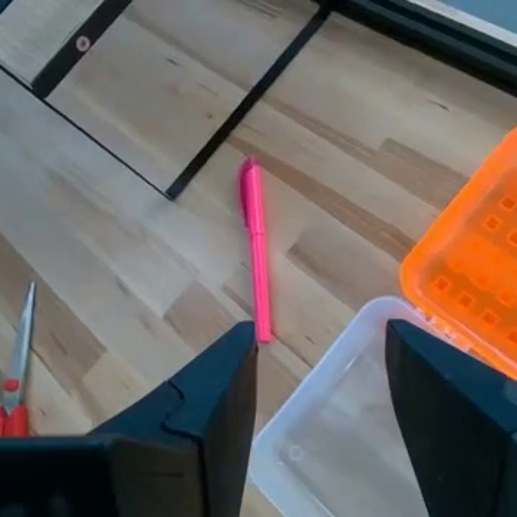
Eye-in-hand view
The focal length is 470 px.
If the scissors seen at (9,418) were pushed straight toward the pink-red marker seen at (249,177), which way would it move from the camera's view, left or right? Right.
If you walked around to the far side and faced the camera, would the pink-red marker seen at (249,177) be on your left or right relative to the scissors seen at (9,418)? Left.
